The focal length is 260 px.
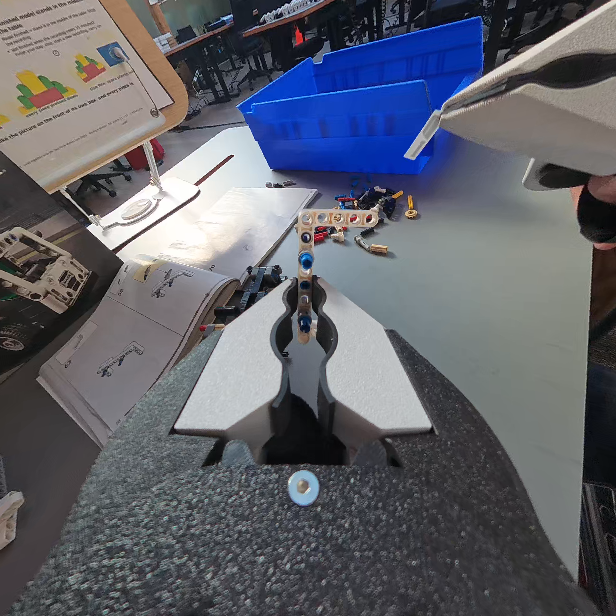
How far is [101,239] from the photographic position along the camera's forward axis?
47.4 centimetres

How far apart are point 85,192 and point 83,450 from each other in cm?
427.6

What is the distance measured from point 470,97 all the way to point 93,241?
16.20 inches

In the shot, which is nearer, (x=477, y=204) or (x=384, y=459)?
(x=384, y=459)

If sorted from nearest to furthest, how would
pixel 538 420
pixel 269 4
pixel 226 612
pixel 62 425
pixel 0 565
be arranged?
pixel 226 612 → pixel 538 420 → pixel 0 565 → pixel 62 425 → pixel 269 4

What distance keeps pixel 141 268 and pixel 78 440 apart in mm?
194

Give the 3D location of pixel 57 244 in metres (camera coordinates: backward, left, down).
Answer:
(-0.307, 0.297, -0.075)

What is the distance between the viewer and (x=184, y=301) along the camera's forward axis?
0.272 m

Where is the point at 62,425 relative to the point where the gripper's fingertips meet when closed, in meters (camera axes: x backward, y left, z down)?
(-0.093, 0.234, 0.126)

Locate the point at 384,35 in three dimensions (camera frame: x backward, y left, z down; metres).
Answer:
(-3.858, -1.147, -4.073)

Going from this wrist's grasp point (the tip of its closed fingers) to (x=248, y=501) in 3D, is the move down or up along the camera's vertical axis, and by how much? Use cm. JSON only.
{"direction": "down", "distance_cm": 5.0}

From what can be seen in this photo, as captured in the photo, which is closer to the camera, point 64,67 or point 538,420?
point 538,420

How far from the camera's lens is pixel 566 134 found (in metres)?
0.089

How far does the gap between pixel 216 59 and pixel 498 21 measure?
14.176 feet

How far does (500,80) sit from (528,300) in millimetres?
163

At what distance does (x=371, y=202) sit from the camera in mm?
322

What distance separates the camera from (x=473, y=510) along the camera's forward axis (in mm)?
49

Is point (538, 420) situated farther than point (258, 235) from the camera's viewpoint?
No

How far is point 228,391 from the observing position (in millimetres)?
73

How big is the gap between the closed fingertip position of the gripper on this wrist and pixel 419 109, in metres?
0.260

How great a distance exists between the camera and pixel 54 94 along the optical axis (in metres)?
0.340

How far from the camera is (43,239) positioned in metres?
0.296

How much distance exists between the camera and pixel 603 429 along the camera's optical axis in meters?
0.248

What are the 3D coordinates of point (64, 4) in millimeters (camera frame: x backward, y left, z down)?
(-339, 319, -399)

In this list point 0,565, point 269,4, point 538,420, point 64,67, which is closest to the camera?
point 538,420

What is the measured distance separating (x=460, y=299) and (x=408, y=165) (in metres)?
0.214

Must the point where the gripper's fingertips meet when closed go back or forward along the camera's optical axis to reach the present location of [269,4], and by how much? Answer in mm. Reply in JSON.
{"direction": "forward", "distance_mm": 2626}
